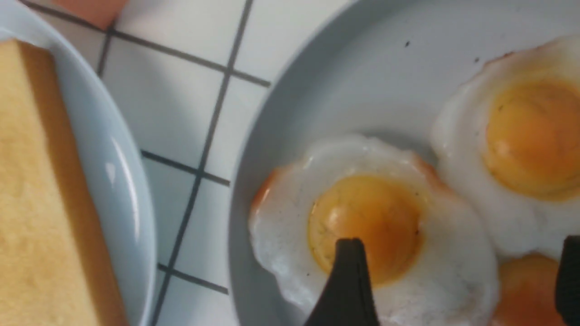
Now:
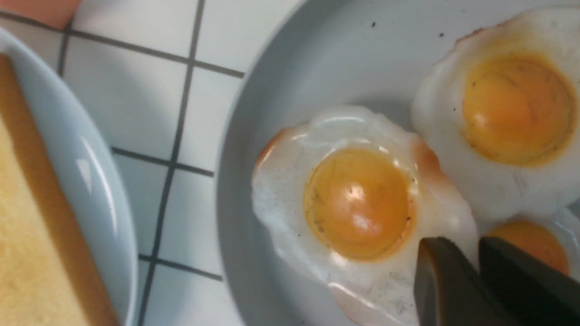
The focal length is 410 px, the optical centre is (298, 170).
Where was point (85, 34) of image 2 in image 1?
[127, 36]
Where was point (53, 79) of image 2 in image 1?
[91, 77]
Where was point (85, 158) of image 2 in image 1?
[114, 161]
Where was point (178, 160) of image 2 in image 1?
[206, 169]
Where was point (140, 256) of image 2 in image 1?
[158, 264]
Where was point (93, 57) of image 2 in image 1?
[131, 62]
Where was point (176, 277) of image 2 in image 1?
[190, 289]
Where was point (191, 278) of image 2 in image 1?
[204, 291]
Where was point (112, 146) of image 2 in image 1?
[142, 150]
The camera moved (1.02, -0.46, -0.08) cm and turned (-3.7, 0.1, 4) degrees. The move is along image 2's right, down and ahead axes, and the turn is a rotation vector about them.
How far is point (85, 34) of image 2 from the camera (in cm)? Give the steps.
Match in image 1: (127, 36)
Lens distortion: small
With the camera's turn undone = (127, 36) rotated by (3.7, -0.1, -4) degrees = (112, 19)
Parallax in x = 112 − 85 = 27 px
Pixels from centre = 112 − 298 = -186 px
Depth = (focal length × move right − pixels from centre × move ahead) ÷ parallax = (410 × 1.02 − (-186) × (-0.08)) ÷ 27 = (418.2 − 14.88) ÷ 27 = 403.32 ÷ 27 = 14.9 cm
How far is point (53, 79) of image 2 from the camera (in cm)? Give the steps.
Match in image 1: (91, 77)
Lens distortion: small
With the camera's turn undone = (91, 77) rotated by (3.7, -0.1, -4) degrees = (80, 64)
Parallax in x = 80 − 53 = 27 px
Pixels from centre = 80 − 298 = -218 px
Depth = (focal length × move right − pixels from centre × move ahead) ÷ parallax = (410 × 1.02 − (-218) × (-0.08)) ÷ 27 = (418.2 − 17.44) ÷ 27 = 400.76 ÷ 27 = 14.8 cm
